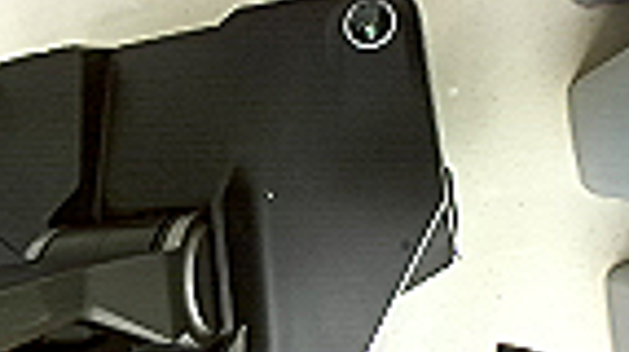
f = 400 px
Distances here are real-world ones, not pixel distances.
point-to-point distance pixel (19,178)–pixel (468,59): 67.9 cm
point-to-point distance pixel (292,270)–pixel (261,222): 5.9 cm
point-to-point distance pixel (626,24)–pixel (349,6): 49.6 cm
